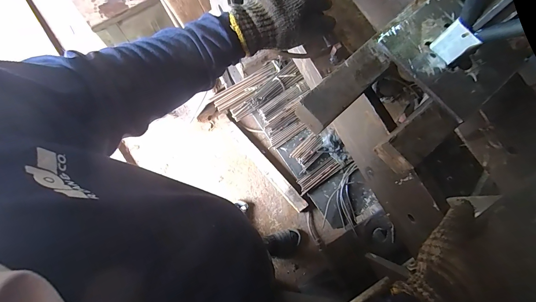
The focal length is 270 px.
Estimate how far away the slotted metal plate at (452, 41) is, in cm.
34.5
